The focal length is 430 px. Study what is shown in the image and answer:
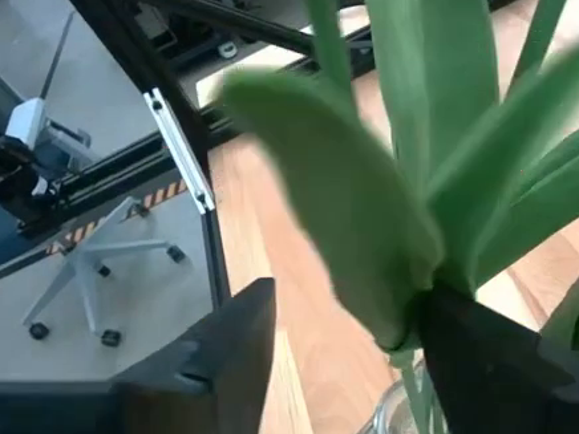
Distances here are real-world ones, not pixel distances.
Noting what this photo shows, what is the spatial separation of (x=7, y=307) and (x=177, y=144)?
1.936 meters

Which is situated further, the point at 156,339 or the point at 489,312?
the point at 156,339

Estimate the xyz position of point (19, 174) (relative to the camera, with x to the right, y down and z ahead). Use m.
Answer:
(-0.347, -0.054, 0.564)

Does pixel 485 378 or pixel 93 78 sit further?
pixel 93 78

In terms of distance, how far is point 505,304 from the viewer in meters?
0.311

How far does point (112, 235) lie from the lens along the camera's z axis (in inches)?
75.90

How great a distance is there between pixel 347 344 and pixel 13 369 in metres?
1.839

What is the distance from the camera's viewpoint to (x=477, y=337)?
0.243 ft

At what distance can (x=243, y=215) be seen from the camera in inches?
18.78

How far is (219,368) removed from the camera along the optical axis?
62 mm

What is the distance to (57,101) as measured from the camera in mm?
3053

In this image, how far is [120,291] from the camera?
5.705ft

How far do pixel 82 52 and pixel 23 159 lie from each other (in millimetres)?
3429

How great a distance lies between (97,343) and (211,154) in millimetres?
1329

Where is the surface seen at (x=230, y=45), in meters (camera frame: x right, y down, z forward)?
(-0.345, -1.008, 2.538)

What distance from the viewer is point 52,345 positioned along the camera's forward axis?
66.96 inches

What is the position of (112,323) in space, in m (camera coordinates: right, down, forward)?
(-0.671, 0.404, 1.647)

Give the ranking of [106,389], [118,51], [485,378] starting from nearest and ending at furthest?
[106,389], [485,378], [118,51]

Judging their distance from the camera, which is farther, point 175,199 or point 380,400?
point 175,199

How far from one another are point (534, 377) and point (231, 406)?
4.5cm

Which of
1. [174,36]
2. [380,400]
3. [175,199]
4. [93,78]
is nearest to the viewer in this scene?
[380,400]

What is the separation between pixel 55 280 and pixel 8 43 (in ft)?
11.369

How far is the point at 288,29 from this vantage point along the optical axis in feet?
1.637
